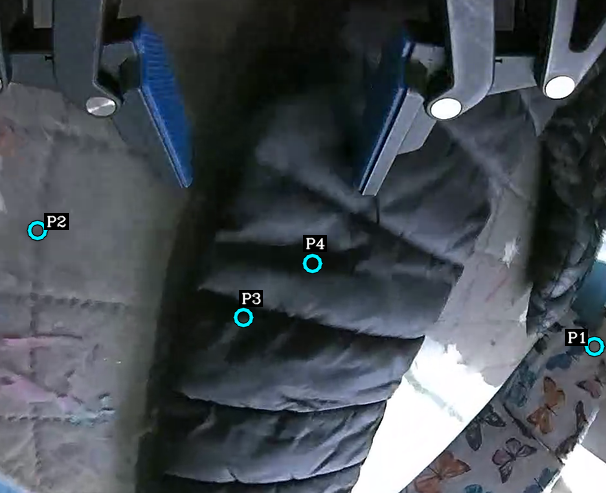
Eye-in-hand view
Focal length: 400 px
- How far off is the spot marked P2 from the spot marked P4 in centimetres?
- roughly 9.1 centimetres
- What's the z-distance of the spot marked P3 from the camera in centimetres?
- roughly 13.4 centimetres
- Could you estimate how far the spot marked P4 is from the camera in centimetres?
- roughly 13.6 centimetres
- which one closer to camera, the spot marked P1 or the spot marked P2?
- the spot marked P2
